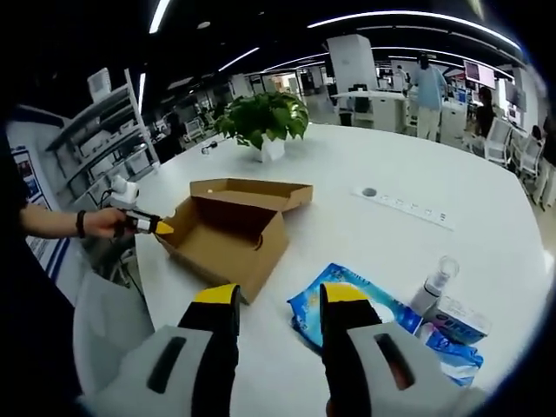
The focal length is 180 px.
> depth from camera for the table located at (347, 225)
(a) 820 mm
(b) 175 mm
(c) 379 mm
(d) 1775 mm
(c) 379 mm
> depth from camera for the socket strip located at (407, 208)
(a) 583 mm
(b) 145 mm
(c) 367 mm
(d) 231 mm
(c) 367 mm
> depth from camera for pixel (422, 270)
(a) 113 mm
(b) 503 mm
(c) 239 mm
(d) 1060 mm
(c) 239 mm
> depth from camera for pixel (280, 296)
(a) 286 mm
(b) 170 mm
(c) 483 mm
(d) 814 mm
(a) 286 mm
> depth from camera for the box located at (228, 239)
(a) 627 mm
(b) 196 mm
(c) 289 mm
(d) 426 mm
(d) 426 mm
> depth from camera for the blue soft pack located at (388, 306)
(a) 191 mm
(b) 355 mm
(a) 191 mm
